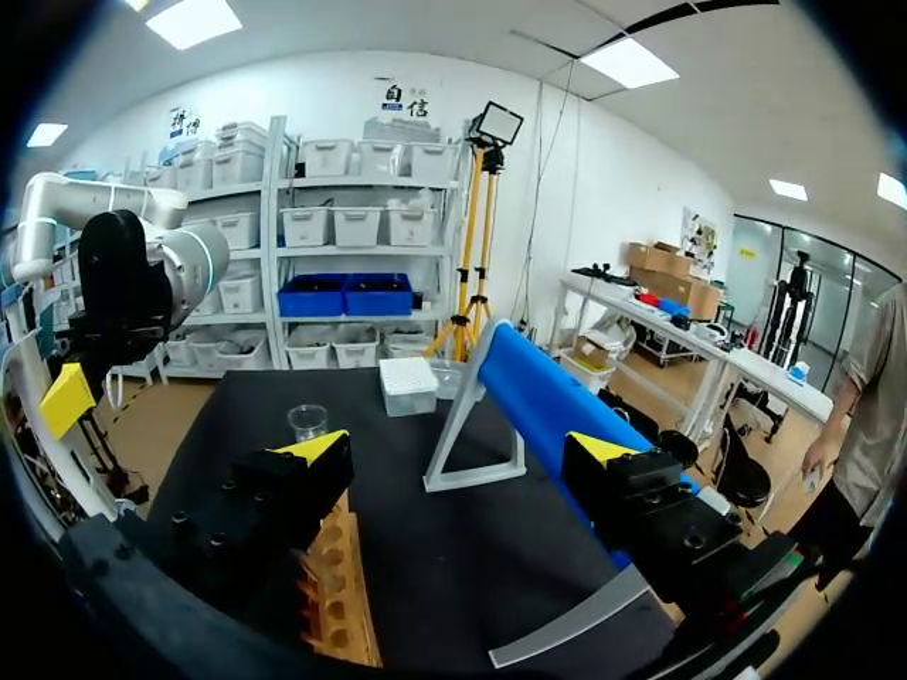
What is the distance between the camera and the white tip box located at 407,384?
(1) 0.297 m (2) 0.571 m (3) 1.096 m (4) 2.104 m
(2) 0.571 m
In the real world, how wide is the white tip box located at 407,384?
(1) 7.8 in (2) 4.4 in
(2) 4.4 in
